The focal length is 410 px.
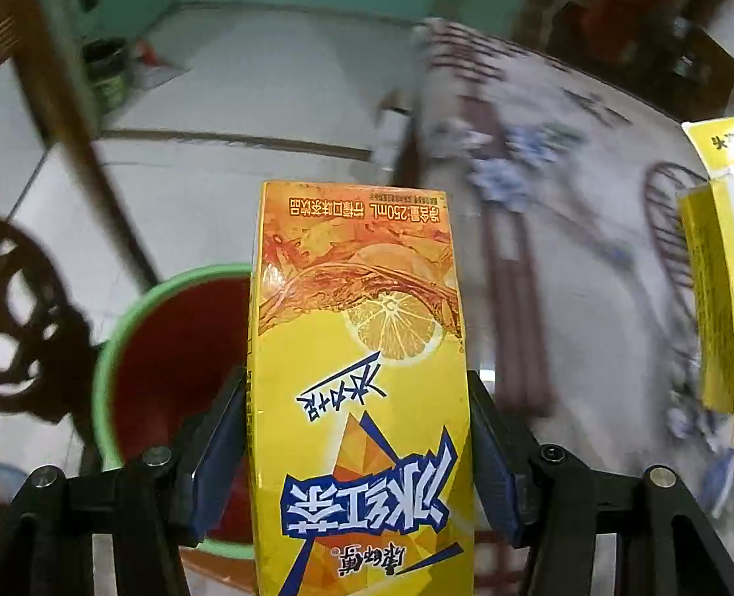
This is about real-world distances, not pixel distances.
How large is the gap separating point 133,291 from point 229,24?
1.75m

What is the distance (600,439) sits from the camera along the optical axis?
23.7 cm

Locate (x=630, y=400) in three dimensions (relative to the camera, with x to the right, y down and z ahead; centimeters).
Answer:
(20.1, 8.2, 25.6)

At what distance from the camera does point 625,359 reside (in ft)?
0.90

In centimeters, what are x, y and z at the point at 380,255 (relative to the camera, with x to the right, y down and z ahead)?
(0.4, -1.1, 10.7)

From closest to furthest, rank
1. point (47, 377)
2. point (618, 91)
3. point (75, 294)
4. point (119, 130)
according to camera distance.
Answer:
1. point (47, 377)
2. point (618, 91)
3. point (75, 294)
4. point (119, 130)

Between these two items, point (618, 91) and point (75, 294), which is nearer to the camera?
point (618, 91)

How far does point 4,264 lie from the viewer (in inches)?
9.41

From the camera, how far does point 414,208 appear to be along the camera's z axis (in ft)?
0.37

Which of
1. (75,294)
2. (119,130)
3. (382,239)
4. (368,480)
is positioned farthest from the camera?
(119,130)

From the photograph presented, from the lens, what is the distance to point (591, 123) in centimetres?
45.7

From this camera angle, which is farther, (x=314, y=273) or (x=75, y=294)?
(x=75, y=294)

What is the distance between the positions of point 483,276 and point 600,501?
0.758ft

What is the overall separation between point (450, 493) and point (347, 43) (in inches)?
89.22

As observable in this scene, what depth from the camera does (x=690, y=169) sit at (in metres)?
0.49

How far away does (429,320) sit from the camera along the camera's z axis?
0.341 feet

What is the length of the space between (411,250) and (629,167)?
477 millimetres

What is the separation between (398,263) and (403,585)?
8.3cm

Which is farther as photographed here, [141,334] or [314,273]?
[141,334]

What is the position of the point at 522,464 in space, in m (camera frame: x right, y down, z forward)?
(0.033, 0.035, 0.076)

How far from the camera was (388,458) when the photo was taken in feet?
0.30

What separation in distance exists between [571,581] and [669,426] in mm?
302

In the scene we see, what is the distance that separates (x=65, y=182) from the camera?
112.6 cm
